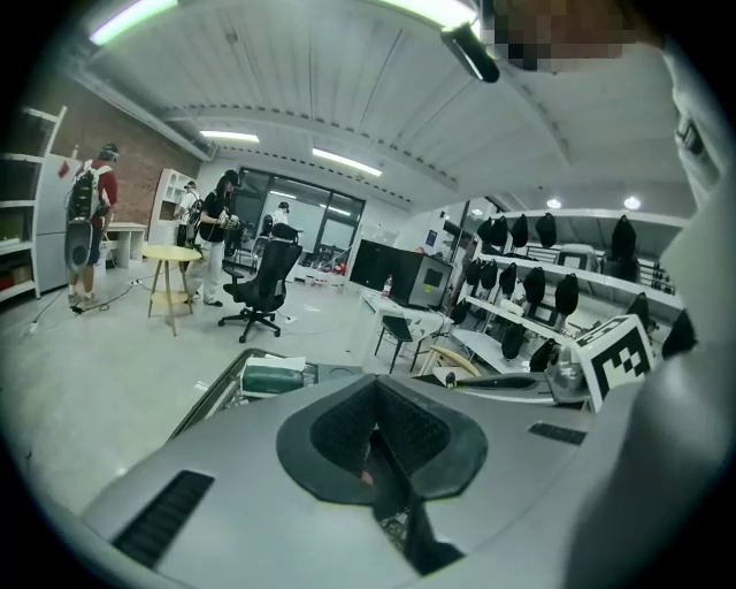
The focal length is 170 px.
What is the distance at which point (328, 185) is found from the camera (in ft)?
12.467

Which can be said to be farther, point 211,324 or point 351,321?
point 351,321

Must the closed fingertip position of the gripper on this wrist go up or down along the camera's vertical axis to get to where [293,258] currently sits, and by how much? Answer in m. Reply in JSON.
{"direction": "up", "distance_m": 0.373}

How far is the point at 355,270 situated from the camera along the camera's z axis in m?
1.734

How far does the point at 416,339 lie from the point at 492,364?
0.633 m

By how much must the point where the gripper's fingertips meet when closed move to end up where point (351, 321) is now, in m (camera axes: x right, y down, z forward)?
(-0.318, 0.415, 2.529)

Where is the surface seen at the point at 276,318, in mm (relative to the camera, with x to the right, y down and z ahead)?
(-1208, 342, 2036)

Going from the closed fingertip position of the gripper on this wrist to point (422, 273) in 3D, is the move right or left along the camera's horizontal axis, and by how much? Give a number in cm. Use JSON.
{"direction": "right", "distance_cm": 40.6}

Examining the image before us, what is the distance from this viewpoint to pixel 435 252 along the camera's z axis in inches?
189.26

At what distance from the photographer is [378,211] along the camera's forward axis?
4.252m

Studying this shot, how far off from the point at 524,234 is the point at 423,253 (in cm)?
83.8

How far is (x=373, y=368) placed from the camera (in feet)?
5.519

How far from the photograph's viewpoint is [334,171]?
3621 millimetres

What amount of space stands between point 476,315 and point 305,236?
5499mm

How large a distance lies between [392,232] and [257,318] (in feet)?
11.245

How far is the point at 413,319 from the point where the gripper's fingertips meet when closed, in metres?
1.309

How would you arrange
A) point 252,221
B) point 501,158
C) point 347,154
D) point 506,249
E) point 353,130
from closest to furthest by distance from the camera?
point 506,249, point 501,158, point 353,130, point 347,154, point 252,221

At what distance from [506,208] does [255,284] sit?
7.960m

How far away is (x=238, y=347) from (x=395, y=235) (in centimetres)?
380.1

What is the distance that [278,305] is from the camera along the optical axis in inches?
63.52

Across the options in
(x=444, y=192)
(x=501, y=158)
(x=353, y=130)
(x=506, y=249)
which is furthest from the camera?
(x=444, y=192)

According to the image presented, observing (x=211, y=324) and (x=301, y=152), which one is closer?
(x=211, y=324)

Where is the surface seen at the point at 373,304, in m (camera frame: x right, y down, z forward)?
(0.014, 0.106, 1.407)

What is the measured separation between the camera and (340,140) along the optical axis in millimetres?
2039

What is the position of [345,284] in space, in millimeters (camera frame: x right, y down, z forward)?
(-630, -161, 4185)

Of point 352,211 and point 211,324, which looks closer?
point 211,324

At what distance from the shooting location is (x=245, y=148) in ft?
9.277
